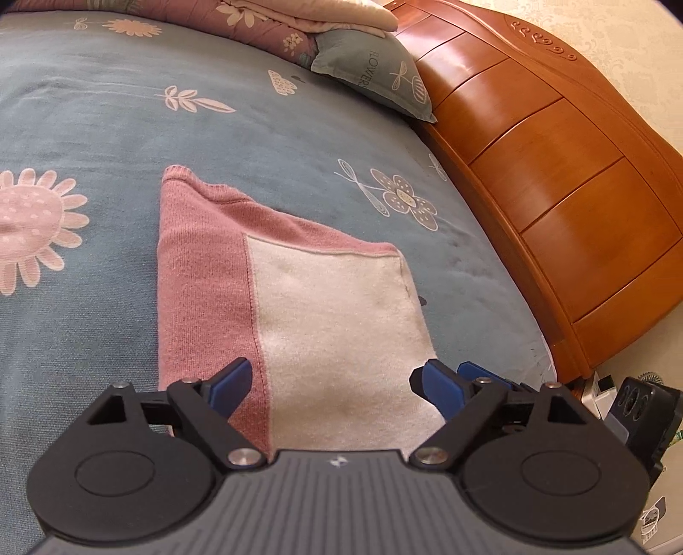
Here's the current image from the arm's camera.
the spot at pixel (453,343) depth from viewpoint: 15.4 inches
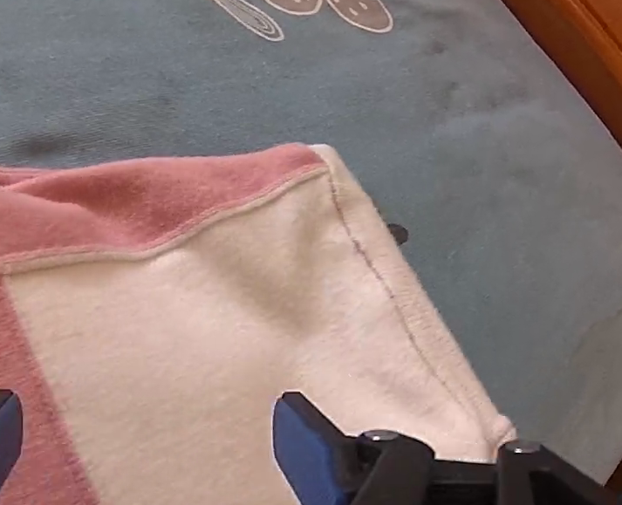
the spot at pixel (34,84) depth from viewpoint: 11.7 inches
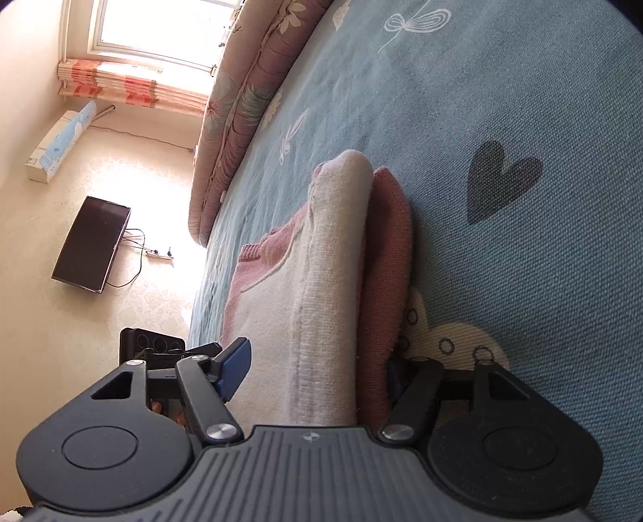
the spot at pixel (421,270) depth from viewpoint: 5.3 inches
